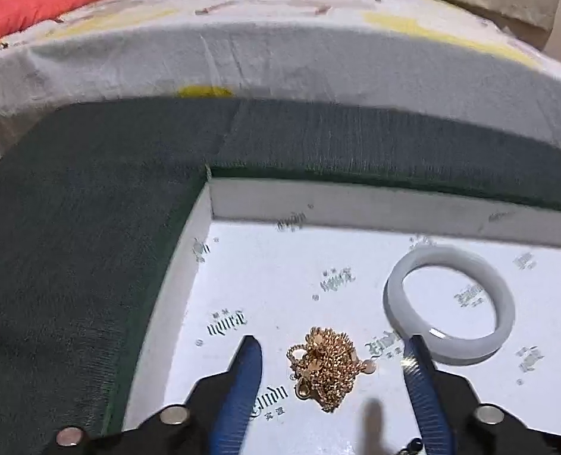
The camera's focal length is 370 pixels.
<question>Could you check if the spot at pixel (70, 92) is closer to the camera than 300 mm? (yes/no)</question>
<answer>No.</answer>
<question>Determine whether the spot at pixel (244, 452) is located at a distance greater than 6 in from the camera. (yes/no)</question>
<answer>No.</answer>
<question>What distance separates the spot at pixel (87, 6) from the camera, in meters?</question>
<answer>The spot at pixel (87, 6) sits about 0.930 m away.</answer>
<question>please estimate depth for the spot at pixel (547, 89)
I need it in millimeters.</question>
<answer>Close to 361 mm.</answer>
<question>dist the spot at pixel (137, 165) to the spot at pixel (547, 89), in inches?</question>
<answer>About 18.8 in, straight-line.</answer>
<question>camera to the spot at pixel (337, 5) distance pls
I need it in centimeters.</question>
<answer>About 60.6 cm.</answer>
